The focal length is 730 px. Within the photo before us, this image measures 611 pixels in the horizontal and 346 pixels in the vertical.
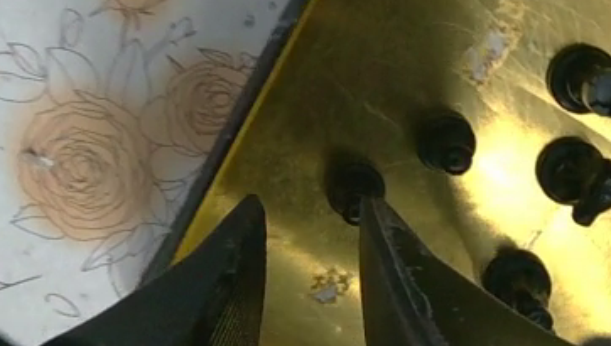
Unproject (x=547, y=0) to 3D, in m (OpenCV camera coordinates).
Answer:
(0.063, -0.045, 0.185)

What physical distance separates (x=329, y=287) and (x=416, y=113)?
56mm

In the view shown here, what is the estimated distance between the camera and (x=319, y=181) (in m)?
0.203

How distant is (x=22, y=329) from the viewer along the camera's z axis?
22.5 cm

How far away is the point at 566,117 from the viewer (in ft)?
0.633

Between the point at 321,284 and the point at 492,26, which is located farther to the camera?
the point at 321,284

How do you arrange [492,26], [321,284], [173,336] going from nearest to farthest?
[173,336]
[492,26]
[321,284]

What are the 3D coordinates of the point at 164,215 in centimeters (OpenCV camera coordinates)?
(-4.1, 1.2, 21.3)

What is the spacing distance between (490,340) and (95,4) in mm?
157

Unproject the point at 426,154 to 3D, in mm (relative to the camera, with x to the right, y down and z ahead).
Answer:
(32, -5, 194)

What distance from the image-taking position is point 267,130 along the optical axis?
200mm

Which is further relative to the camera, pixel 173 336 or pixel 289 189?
pixel 289 189

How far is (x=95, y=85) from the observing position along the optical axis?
0.204 metres

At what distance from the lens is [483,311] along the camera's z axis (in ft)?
0.288

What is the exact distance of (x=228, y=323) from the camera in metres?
0.091

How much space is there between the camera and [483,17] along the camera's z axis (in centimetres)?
18.8

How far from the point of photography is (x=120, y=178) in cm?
21.1

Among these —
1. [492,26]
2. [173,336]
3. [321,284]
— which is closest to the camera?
[173,336]

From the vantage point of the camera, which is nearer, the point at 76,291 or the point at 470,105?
the point at 470,105

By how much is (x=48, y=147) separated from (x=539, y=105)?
137 mm

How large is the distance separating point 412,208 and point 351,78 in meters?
0.040

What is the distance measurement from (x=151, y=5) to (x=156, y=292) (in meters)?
0.122

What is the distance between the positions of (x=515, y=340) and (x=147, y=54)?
14.8 cm
